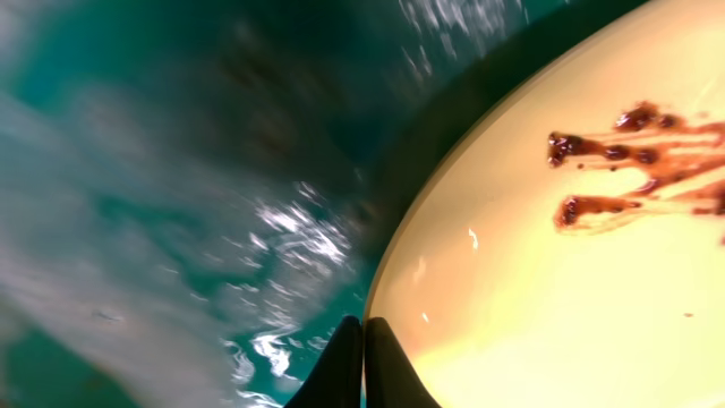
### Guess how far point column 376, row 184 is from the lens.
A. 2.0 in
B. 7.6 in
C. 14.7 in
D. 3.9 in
D.

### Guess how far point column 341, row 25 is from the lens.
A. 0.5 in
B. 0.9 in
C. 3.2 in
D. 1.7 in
C.

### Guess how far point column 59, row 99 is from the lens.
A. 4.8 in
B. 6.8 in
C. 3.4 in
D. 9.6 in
C.

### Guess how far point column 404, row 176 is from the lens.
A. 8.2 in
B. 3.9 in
B.

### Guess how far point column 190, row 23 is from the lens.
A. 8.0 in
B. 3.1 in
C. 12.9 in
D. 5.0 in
B.

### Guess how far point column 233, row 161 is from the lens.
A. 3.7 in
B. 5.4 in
A.

